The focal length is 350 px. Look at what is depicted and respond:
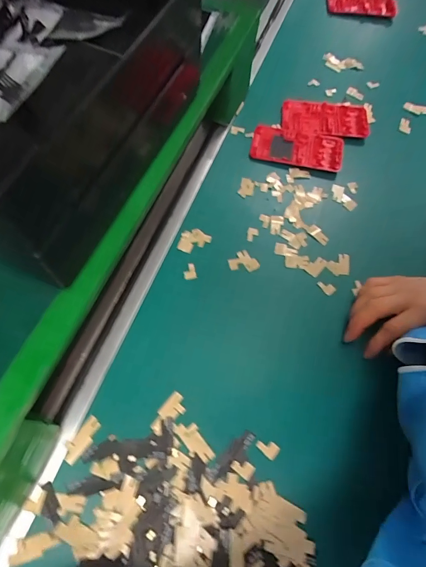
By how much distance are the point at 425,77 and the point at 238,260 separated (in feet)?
2.287

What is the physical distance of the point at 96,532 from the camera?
0.288 meters

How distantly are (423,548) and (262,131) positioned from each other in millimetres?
460

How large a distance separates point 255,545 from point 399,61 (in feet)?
2.765

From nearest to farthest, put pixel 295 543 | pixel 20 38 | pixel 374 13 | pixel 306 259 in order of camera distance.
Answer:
1. pixel 20 38
2. pixel 295 543
3. pixel 306 259
4. pixel 374 13

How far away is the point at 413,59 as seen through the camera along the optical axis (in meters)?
0.699

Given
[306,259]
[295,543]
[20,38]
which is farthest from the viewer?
[306,259]

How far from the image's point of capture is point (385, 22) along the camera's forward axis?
0.611 meters

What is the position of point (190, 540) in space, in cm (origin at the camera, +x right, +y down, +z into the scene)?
(-1.9, 21.1, 28.6)

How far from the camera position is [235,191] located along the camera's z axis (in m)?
0.451

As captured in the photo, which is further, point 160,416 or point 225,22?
point 225,22

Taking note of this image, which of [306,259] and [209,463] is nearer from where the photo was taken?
[209,463]

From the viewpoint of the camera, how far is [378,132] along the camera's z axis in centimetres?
49.5

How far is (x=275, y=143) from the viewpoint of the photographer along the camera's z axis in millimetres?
463

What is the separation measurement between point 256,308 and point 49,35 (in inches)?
12.81

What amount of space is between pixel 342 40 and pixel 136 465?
708 millimetres

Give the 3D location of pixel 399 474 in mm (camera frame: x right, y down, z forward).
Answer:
(172, 177, 322)

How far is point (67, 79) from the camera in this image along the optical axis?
0.846 feet

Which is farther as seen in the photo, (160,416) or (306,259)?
(306,259)

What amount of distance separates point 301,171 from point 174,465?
37.5cm

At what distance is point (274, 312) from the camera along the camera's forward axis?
1.396ft

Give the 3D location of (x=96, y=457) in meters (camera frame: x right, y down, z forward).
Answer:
(-0.105, 0.156, 0.313)

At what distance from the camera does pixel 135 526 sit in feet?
0.943
